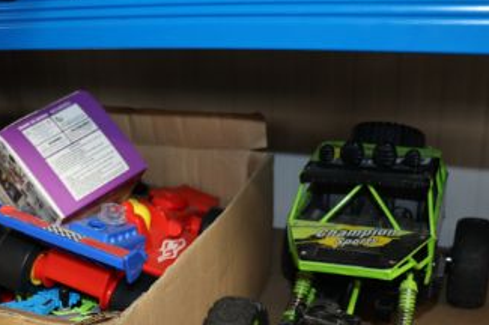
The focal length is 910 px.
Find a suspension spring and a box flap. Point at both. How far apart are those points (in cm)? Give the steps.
Suspension spring: at (405, 309), depth ≈ 93.2 cm
Box flap: at (191, 130), depth ≈ 117.1 cm
Gap across the image ≈ 30.2 cm
Depth gap = 117.1 − 93.2 = 23.9 cm
Total distance = √(gap across the image² + depth gap²) = √(30.2² + 23.9²) = 38.5 cm
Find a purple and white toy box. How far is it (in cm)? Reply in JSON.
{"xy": [62, 160], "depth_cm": 100.8}
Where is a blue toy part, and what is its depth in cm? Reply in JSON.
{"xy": [63, 238], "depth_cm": 94.0}
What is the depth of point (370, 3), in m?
0.728
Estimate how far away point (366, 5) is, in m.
0.730
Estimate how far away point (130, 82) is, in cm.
136.7
